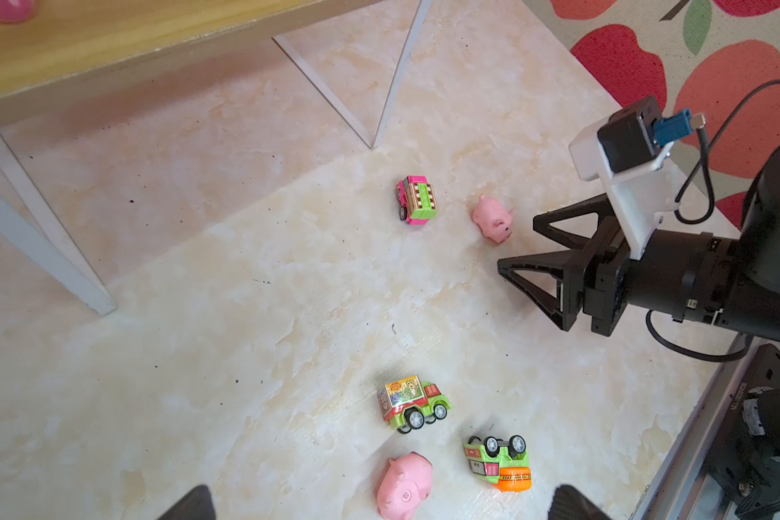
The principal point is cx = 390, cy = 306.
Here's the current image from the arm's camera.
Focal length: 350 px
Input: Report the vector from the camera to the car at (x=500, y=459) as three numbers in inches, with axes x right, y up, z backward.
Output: (3.6, -4.5, -10.6)
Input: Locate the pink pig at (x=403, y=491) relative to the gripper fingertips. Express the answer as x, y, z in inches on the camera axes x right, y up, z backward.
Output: (0.6, -2.9, -5.9)
